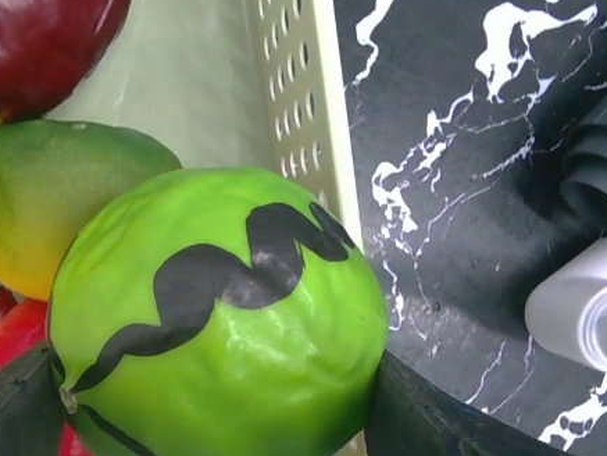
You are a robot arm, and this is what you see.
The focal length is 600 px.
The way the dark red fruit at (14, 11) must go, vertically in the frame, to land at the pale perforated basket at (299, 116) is down.
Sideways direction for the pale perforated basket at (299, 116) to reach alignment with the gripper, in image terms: left.
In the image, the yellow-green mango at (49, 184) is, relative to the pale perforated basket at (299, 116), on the left.
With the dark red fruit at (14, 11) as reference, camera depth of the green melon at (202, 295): closer.
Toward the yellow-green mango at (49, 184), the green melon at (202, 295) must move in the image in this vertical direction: up.
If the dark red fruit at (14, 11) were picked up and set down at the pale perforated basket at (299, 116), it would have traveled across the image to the right.
